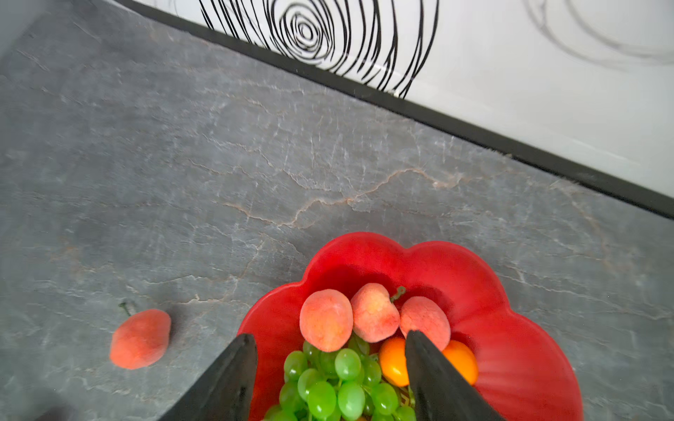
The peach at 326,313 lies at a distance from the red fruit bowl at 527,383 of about 0.158 m.
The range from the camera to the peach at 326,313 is 0.170 m.
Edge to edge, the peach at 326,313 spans 0.040 m.
